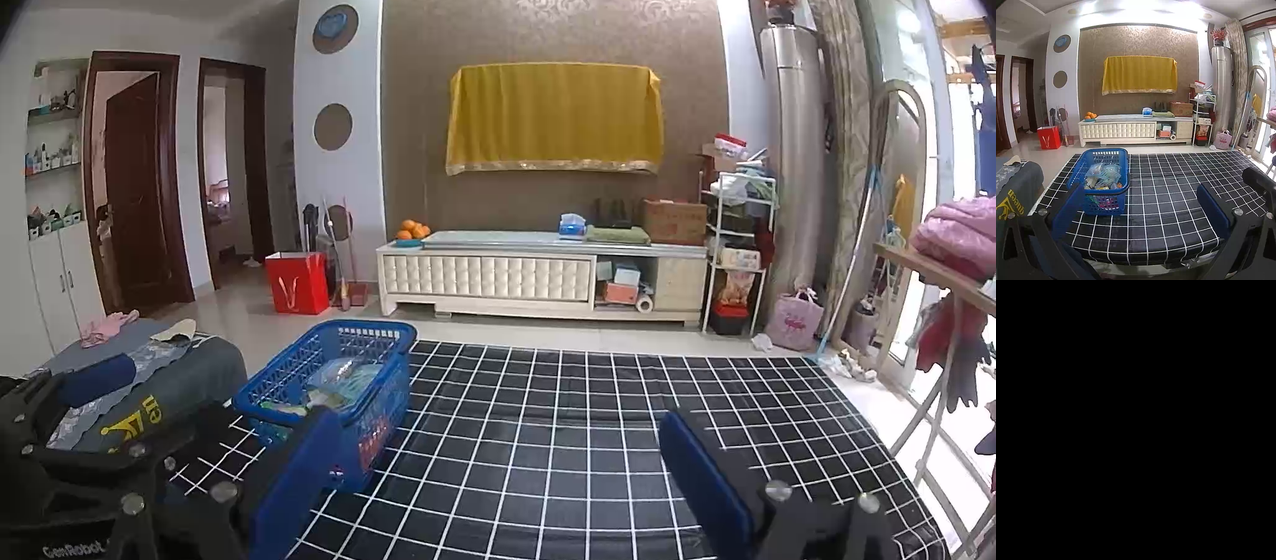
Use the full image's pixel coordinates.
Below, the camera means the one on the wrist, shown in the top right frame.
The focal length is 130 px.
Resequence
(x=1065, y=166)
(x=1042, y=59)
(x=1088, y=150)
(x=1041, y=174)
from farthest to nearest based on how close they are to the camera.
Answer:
1. (x=1042, y=59)
2. (x=1041, y=174)
3. (x=1065, y=166)
4. (x=1088, y=150)

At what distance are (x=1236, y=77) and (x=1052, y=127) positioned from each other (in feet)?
10.151

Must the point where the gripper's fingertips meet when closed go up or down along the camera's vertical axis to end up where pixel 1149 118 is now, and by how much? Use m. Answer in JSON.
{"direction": "up", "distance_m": 0.334}

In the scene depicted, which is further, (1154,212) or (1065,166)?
(1065,166)

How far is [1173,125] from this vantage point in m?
1.935

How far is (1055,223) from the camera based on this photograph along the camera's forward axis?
2.45 inches

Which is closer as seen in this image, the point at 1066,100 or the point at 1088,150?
the point at 1088,150

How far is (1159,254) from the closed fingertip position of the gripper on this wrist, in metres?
0.266

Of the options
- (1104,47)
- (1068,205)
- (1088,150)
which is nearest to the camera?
(1068,205)

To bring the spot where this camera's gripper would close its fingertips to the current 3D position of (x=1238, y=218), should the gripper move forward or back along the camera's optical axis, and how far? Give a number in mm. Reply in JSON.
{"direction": "back", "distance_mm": 75}

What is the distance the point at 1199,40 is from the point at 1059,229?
2754 mm

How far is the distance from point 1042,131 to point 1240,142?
132.83 inches

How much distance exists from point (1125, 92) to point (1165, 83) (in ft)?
2.081

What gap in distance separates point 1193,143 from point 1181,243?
1895mm

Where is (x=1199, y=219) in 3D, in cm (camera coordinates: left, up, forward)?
(-19.8, -24.7, 32.2)

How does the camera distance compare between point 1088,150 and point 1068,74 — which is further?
point 1068,74

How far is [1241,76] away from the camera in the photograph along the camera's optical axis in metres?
1.425

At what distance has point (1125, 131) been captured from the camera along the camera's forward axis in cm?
187.8

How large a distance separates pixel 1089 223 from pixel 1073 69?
2.262m

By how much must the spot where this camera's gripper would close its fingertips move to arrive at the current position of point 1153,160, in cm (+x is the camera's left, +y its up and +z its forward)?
(-9.2, -7.1, 56.3)

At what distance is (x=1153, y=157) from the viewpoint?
28.41 inches

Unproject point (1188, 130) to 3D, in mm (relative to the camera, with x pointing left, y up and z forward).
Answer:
(-807, 158, 1916)

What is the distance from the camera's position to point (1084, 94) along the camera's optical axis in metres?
2.006

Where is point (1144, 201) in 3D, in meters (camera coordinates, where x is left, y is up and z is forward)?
(-0.028, -0.212, 0.418)

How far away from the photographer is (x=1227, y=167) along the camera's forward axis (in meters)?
0.593

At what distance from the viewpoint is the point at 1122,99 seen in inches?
80.73

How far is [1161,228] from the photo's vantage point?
1.023 ft
